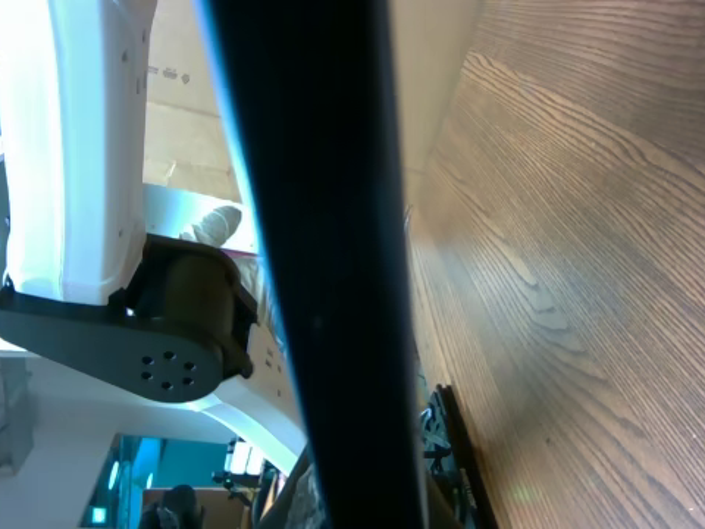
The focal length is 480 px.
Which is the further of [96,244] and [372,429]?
[96,244]

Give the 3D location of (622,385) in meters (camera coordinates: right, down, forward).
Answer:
(0.199, 0.089, 0.341)

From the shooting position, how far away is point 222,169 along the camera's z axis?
0.879 metres

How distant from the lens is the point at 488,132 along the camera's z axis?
0.647m

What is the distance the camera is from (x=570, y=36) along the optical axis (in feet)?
1.596

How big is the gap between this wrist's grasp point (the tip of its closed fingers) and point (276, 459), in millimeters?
313

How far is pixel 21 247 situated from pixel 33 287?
0.078ft

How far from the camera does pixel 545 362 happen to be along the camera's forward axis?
17.21 inches

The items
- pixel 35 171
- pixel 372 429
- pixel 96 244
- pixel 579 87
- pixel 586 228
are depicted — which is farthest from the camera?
pixel 579 87

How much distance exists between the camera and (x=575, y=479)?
37.2 cm

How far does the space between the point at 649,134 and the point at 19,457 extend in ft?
19.593

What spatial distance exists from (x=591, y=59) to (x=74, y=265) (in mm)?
465

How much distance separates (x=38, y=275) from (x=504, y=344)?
42.6 centimetres

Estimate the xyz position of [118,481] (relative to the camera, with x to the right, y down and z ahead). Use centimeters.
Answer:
(-228.5, 211.8, 473.7)

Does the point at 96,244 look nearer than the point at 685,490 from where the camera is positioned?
Yes

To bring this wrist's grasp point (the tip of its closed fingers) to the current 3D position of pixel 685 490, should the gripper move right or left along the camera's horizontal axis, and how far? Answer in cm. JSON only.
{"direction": "right", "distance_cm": 19.8}

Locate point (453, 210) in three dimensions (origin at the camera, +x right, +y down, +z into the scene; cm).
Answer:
(15.5, -8.2, 72.6)

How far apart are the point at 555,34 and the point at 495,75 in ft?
0.468

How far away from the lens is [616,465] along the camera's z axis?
13.12 inches

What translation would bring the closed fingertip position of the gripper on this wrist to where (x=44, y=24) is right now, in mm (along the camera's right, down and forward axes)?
(-125, -129, 97)

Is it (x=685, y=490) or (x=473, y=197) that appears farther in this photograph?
(x=473, y=197)

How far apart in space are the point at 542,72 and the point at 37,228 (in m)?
0.513

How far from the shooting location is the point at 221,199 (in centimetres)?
90.9

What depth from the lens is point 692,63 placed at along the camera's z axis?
0.327 m

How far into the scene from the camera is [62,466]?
484.6 centimetres

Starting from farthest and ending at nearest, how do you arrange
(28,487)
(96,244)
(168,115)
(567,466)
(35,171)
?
(28,487), (168,115), (567,466), (96,244), (35,171)

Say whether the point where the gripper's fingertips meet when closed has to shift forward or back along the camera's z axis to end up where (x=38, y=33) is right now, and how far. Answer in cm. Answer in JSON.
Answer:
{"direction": "forward", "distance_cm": 9.9}
